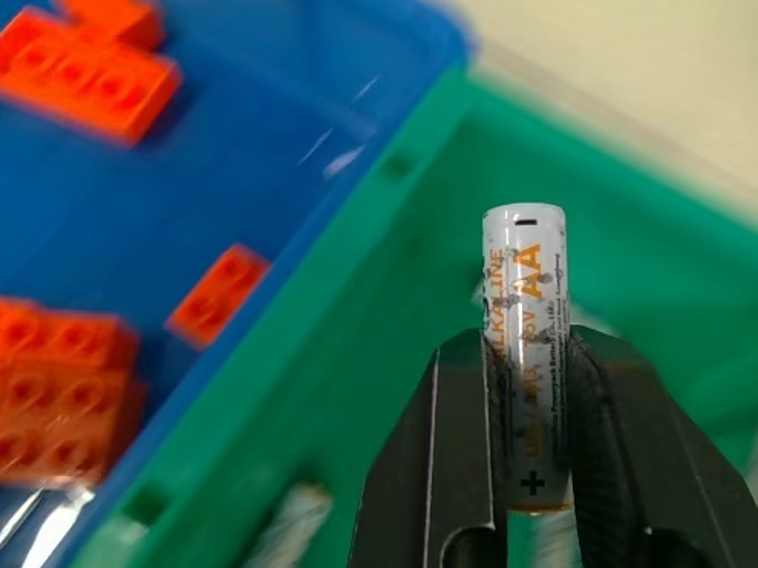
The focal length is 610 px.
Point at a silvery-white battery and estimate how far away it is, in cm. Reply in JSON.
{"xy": [527, 305], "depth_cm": 9.1}
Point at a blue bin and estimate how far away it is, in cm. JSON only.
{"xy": [271, 132], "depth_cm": 22.8}
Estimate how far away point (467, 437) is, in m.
0.066
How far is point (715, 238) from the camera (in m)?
0.155
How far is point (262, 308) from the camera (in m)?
0.131
